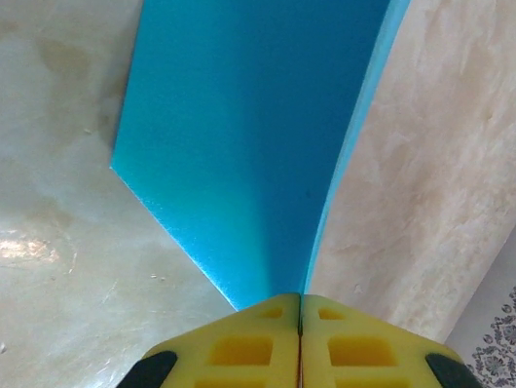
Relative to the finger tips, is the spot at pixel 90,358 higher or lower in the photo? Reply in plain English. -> The spot at pixel 90,358 is lower in the photo.
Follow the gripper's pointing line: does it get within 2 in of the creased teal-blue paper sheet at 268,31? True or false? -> false
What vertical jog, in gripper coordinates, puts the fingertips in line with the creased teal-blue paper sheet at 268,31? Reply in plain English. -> The TCP, moving up or down in gripper coordinates to center on the creased teal-blue paper sheet at 268,31, needs to go 6.3 cm up.
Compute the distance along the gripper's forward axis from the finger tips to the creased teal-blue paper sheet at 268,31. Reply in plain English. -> The forward offset of the creased teal-blue paper sheet at 268,31 from the gripper's fingertips along the gripper's axis is 1.6 cm.
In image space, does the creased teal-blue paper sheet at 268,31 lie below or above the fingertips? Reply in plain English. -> The creased teal-blue paper sheet at 268,31 appears above the fingertips in the camera image.
